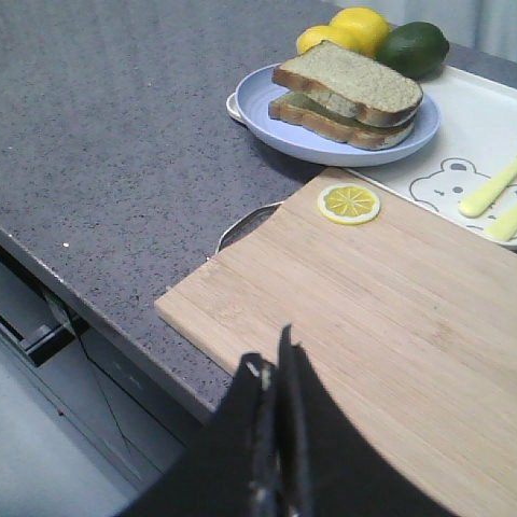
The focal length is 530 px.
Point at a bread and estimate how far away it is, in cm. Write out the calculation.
Pixel: (355, 86)
Edges: (289, 59), (415, 111)
Size in the image = √((415 − 289)² + (111 − 59)²) = 136 px
Actual size ≈ 14.3 cm
Distance from the camera = focal length × actual size / size in the image = 530 × 14.3 / 136 = 55.7 cm
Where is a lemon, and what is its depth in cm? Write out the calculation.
Pixel: (348, 204)
Edges: (317, 204), (380, 204)
Size in the image = 380 − 317 = 63 px
Actual size ≈ 5.9 cm
Distance from the camera = focal length × actual size / size in the image = 530 × 5.9 / 63 = 49.6 cm
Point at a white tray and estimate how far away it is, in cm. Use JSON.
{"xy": [491, 119], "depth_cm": 62.2}
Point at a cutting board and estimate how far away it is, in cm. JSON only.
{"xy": [463, 354], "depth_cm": 38.1}
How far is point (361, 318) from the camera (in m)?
0.405
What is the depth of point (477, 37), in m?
0.753
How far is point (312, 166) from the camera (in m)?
0.566
